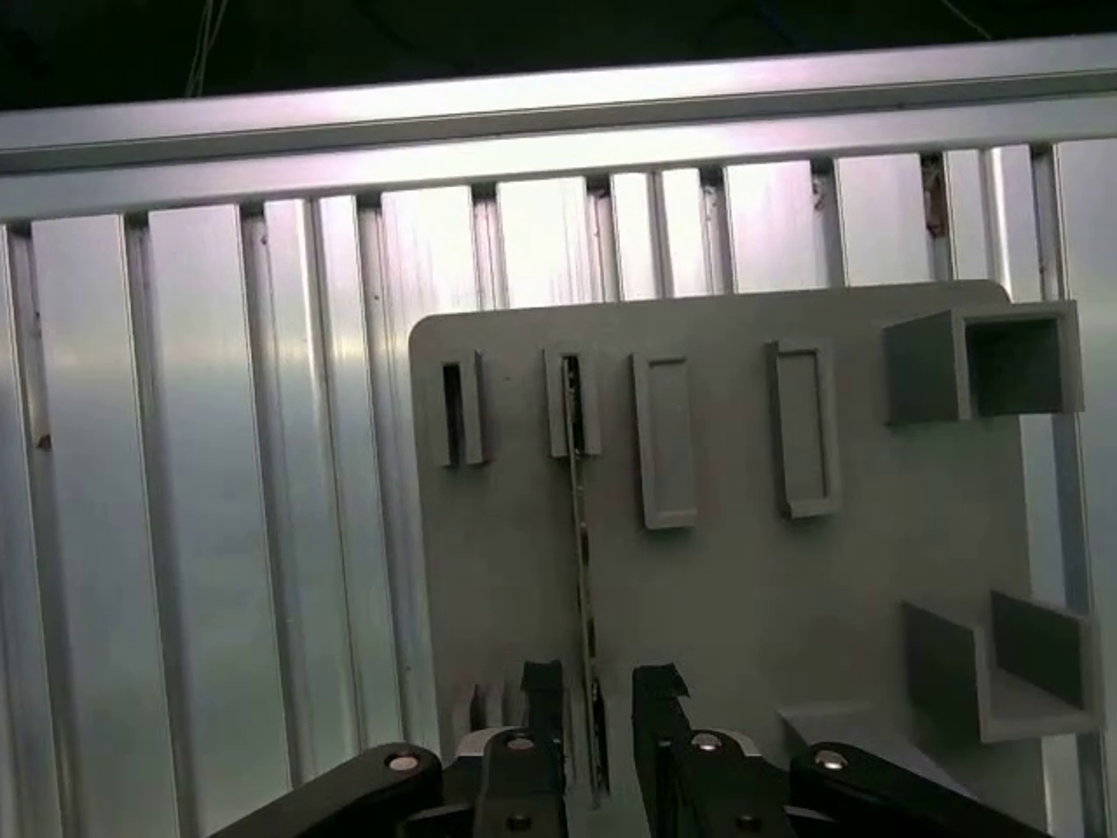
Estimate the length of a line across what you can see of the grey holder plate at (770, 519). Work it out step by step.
Actual span ≈ 20.6 cm
Edge pixels: (429, 588), (1024, 550)
Apparent span = √((1024 - 429)² + (588 - 550)²) = 596 px
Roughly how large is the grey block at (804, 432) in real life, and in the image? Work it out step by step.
Actual span ≈ 5.7 cm
Edge pixels: (799, 342), (810, 516)
Apparent span = √((810 - 799)² + (516 - 342)²) = 174 px
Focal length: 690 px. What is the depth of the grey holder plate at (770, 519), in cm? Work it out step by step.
Depth = focal length × actual span / apparent span = 690 × 20.6 / 596 = 23.8 cm
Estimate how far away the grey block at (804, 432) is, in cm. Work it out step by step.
Depth = focal length × actual span / apparent span = 690 × 5.7 / 174 = 22.6 cm
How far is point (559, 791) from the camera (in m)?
0.099
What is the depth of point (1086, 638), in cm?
20.0
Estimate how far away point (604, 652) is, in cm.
23.2
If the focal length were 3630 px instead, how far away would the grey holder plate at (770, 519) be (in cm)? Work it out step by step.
Depth = focal length × actual span / apparent span = 3630 × 20.6 / 596 = 125.5 cm
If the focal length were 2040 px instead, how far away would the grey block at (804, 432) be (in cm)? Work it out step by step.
Depth = focal length × actual span / apparent span = 2040 × 5.7 / 174 = 66.8 cm
